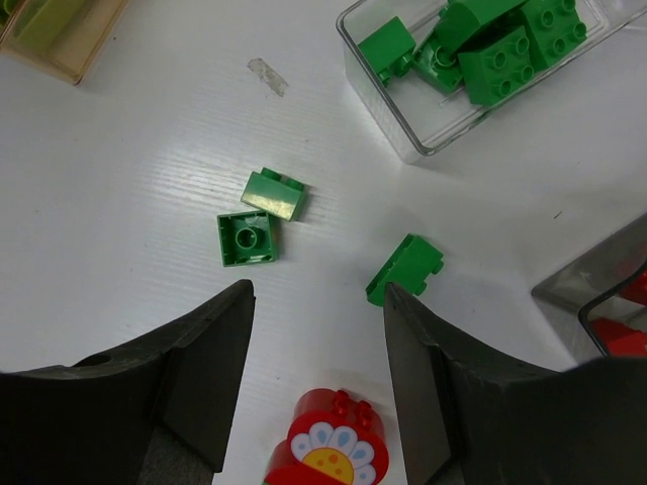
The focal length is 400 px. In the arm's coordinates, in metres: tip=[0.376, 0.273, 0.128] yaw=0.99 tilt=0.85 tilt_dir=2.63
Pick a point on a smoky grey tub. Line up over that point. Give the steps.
Smoky grey tub: pixel (576, 288)
Spot straight below the gripper: (337, 264)
Offset right in the picture ≈ 0.133 m
Offset up in the picture ≈ -0.008 m
Picture right, in the arm's axes = (cos(yaw), sin(yaw)) = (cos(0.99), sin(0.99)) = (0.549, 0.836)
Picture up, in the arm's axes = (-sin(yaw), cos(yaw)) = (-0.836, 0.549)
Move = offset right · picture right + offset up · picture up = 0.133 · (0.549, 0.836) + (-0.008) · (-0.836, 0.549) = (0.080, 0.107) m
Target = tip + move = (0.376, 0.273) + (0.080, 0.107) = (0.456, 0.380) m
Length of the move = √(0.080² + 0.107²) = 0.134 m
Lined up before the move (within 0.02 m)? 0.134 ≥ 0.02, so no
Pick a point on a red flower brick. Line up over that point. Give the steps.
Red flower brick: pixel (329, 448)
Spot straight below the gripper: (337, 264)
Offset right in the picture ≈ -0.002 m
Offset up in the picture ≈ -0.106 m
Picture right, in the arm's axes = (cos(yaw), sin(yaw)) = (cos(0.99), sin(0.99)) = (0.549, 0.836)
Picture up, in the arm's axes = (-sin(yaw), cos(yaw)) = (-0.836, 0.549)
Move = offset right · picture right + offset up · picture up = -0.002 · (0.549, 0.836) + (-0.106) · (-0.836, 0.549) = (0.088, -0.060) m
Target = tip + move = (0.376, 0.273) + (0.088, -0.060) = (0.464, 0.213) m
Length of the move = √(0.088² + (-0.060)²) = 0.107 m
Lined up before the move (within 0.02 m)? 0.107 ≥ 0.02, so no
